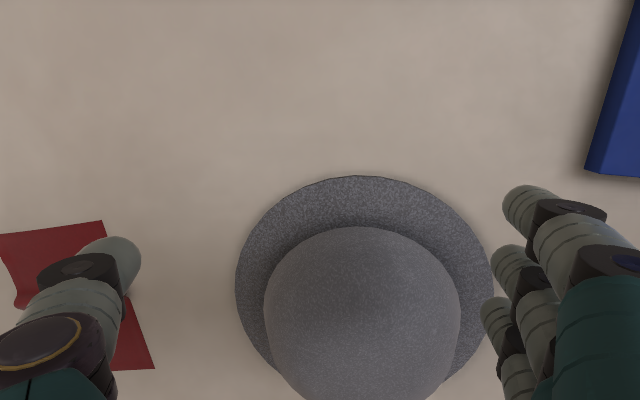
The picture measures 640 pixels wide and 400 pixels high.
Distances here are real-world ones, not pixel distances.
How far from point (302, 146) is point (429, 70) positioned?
16.4cm

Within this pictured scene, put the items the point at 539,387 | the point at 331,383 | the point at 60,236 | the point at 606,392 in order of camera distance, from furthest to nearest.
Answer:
the point at 60,236 > the point at 331,383 > the point at 539,387 > the point at 606,392

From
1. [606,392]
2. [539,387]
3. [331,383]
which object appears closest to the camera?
[606,392]

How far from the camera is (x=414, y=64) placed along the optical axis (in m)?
0.36

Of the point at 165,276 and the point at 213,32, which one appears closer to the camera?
the point at 213,32

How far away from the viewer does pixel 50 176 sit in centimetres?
45.0

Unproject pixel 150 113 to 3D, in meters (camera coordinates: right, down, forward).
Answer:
(-0.208, -0.106, 0.411)

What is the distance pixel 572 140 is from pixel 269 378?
1.663 feet

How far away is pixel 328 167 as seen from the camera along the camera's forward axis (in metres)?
0.41

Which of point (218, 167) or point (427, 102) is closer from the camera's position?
point (427, 102)

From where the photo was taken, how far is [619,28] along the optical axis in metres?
0.34

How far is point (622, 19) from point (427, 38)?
0.617 feet

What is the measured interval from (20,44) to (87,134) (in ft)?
0.41

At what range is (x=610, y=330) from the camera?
0.07m

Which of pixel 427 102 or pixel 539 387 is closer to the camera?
pixel 539 387

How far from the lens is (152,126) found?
415mm

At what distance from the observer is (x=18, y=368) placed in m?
0.10

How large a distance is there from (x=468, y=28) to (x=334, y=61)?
5.62 inches

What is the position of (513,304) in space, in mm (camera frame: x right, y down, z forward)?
(98, 53, 170)

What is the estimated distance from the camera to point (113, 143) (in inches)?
16.81

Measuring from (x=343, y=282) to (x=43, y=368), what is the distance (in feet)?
0.84

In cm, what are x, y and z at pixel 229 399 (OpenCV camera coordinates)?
(-14.2, 31.3, 52.6)

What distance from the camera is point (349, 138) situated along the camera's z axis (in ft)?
1.29
